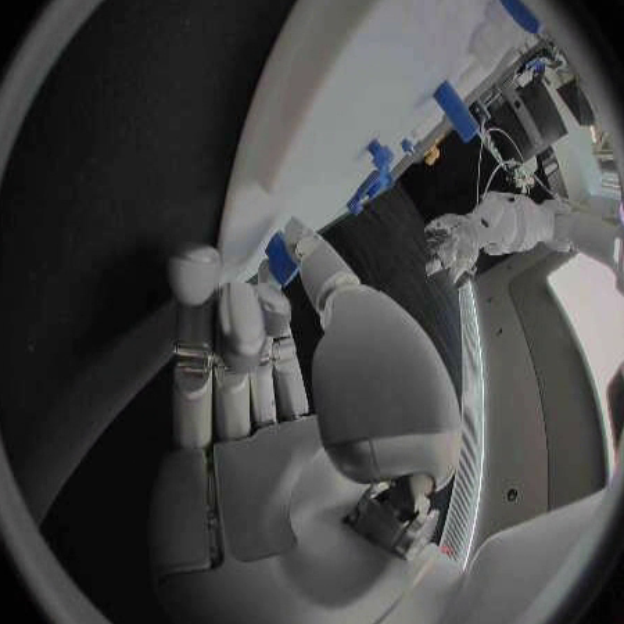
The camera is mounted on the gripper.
The camera is separated from the point at <472, 340> by 67.8 inches.
The estimated depth of the point at <454, 151> from the camera is 64.9 inches.
Checking the point at <352, 229> against the point at <244, 448>, the one with less depth is the point at <244, 448>.
